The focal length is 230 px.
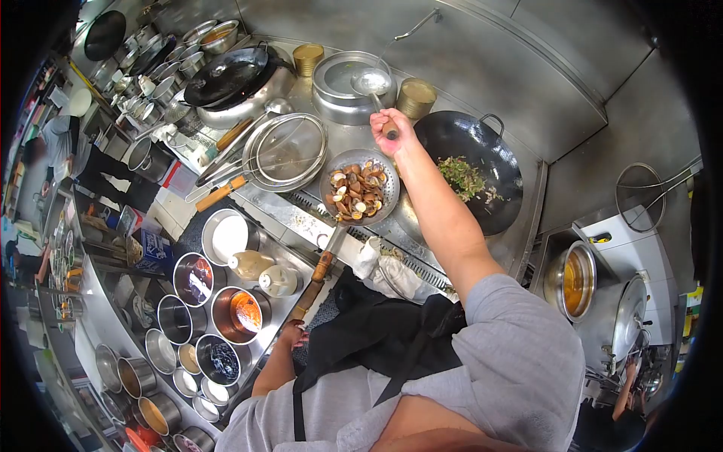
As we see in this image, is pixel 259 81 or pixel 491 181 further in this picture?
pixel 259 81

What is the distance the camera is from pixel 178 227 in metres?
1.536

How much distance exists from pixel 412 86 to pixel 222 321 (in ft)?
3.819

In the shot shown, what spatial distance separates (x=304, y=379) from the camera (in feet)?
0.786

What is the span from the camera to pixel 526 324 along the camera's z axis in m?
0.168

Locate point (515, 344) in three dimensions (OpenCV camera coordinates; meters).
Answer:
(0.150, 0.109, 0.159)

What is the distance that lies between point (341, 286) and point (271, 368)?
3.270ft

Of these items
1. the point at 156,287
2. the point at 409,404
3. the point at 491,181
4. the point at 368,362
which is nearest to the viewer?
the point at 409,404

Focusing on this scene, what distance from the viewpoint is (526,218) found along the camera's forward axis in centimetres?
84.0

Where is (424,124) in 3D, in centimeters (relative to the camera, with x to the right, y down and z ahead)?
(22.3, -34.3, 68.3)

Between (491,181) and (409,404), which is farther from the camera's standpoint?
(491,181)

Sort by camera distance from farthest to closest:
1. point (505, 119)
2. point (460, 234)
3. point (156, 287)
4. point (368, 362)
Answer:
point (156, 287), point (505, 119), point (460, 234), point (368, 362)

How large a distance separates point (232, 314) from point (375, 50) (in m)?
1.367

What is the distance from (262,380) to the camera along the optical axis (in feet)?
1.291

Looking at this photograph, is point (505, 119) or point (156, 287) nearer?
point (505, 119)

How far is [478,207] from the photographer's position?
71.4 centimetres

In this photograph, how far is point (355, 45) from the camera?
3.233 feet

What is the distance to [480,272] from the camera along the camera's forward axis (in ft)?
0.925

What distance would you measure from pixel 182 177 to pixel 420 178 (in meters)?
1.763

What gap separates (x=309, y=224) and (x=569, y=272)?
3.369ft

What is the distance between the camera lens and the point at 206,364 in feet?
1.839

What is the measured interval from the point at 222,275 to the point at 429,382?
74.3 centimetres

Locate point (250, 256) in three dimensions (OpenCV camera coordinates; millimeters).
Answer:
(-282, 74, 569)
